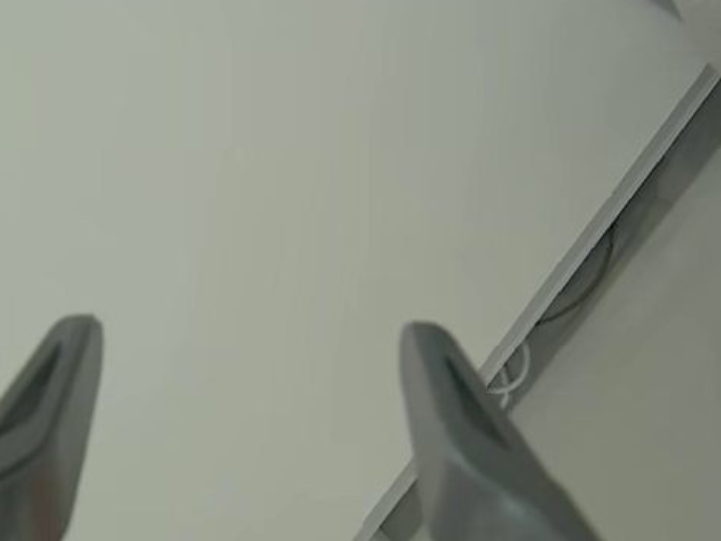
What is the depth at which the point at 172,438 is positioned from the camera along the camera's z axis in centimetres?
76.3

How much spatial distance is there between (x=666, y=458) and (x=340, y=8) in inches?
18.37

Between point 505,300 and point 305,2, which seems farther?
point 505,300

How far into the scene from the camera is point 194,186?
659mm

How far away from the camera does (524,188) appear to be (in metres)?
0.732

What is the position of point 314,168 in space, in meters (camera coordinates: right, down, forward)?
(-0.043, -0.091, 0.678)

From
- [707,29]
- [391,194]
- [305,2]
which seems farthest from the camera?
[391,194]

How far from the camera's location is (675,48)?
2.324 ft

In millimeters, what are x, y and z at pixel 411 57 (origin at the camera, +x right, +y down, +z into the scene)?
(40, -181, 657)

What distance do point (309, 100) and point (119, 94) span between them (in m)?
0.161

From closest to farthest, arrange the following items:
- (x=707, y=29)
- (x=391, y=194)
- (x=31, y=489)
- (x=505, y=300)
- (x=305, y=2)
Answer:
(x=31, y=489)
(x=707, y=29)
(x=305, y=2)
(x=391, y=194)
(x=505, y=300)

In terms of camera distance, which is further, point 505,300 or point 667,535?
point 505,300

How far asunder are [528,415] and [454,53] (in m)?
0.397

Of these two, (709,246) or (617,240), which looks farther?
(617,240)

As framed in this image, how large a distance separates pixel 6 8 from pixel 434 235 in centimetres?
42.0

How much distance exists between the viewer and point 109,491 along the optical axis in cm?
77.6

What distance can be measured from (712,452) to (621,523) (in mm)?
100

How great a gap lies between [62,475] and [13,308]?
65.3 centimetres

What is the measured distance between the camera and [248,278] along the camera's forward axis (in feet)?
2.320

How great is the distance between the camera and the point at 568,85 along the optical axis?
0.700 m

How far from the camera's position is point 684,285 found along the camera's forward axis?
73.9 cm

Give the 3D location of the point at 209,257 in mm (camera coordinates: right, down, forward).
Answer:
(-141, -13, 691)

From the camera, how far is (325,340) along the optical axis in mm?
752
